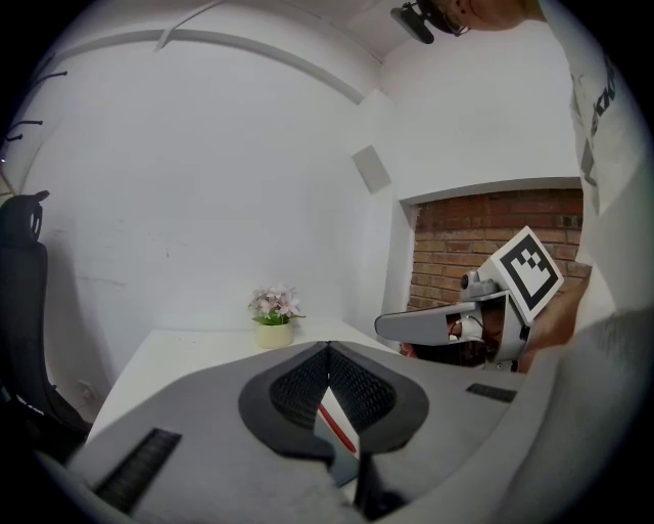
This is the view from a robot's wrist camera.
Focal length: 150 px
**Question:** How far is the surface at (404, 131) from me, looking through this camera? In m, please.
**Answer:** about 0.721 metres

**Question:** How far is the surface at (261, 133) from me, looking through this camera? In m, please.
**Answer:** about 0.509 metres

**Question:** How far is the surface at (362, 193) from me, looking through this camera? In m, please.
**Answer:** about 0.827 metres

